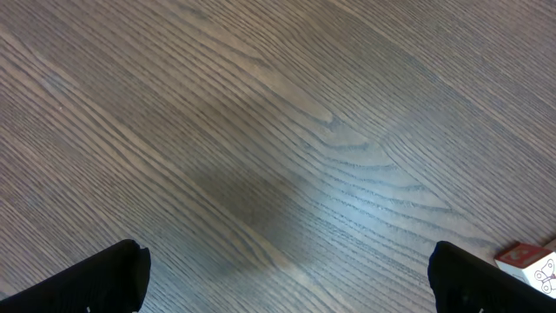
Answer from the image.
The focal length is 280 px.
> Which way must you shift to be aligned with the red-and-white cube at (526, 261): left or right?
right
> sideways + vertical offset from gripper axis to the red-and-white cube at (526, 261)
19.8 cm right, 10.1 cm down
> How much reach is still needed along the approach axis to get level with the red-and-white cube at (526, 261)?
9.4 cm
